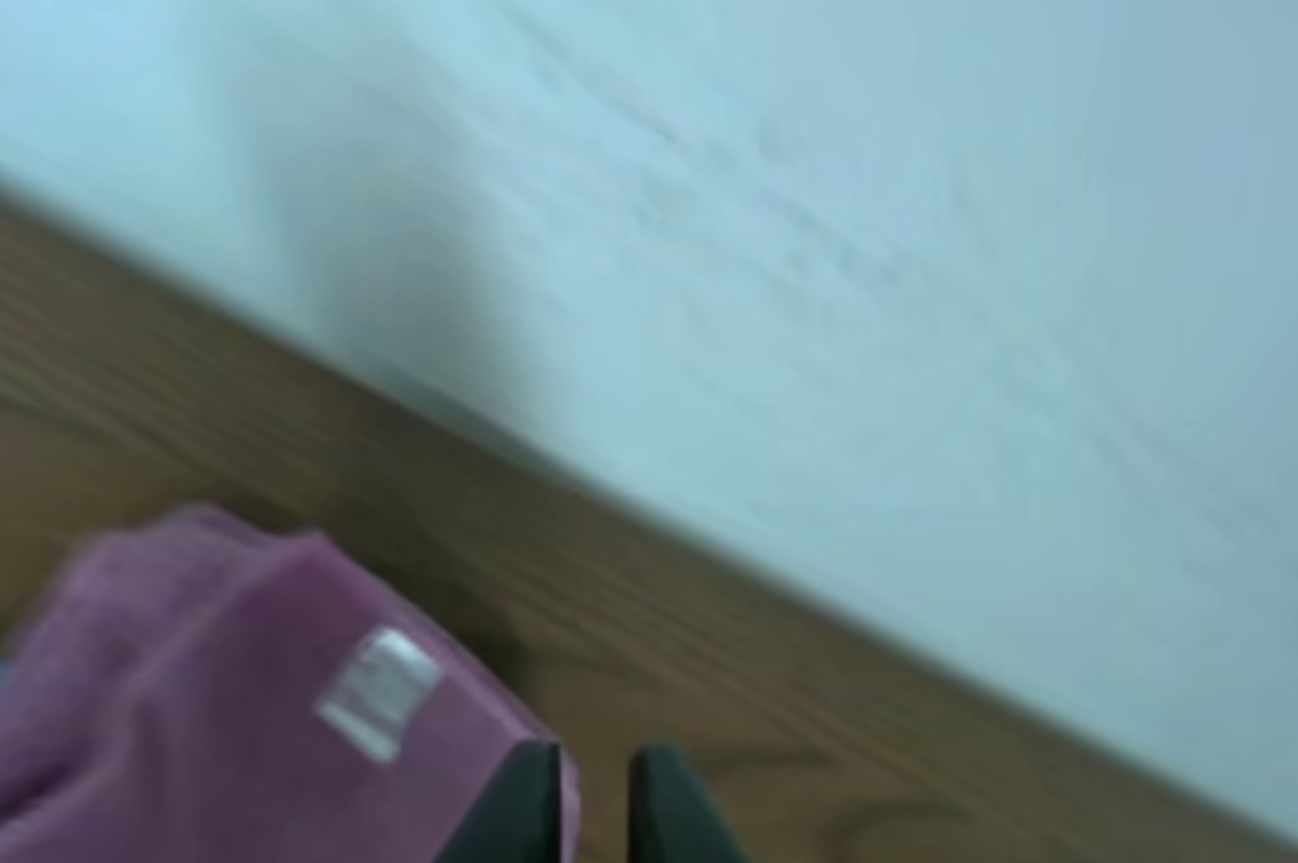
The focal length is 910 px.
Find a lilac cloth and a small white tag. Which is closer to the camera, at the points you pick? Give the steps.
Lilac cloth: at (152, 819), depth ≈ 19.6 cm
Small white tag: at (385, 685), depth ≈ 23.9 cm
Compare the depths: 19.6 < 23.9
Closer: lilac cloth
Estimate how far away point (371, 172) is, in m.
0.310
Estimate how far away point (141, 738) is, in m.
0.199
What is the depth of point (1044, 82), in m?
0.262
